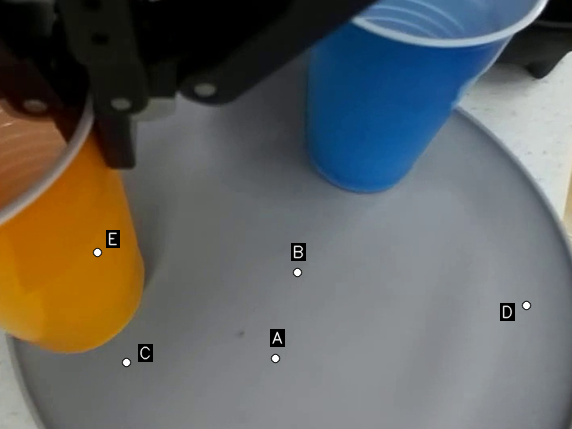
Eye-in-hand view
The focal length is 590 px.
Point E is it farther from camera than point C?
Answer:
no
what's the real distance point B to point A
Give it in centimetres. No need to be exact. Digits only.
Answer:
4
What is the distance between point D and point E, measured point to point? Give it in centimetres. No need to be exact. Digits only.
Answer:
21
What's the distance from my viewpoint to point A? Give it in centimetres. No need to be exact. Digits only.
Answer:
27
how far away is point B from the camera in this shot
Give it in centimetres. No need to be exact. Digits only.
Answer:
29
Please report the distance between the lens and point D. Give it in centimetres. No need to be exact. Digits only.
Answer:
30
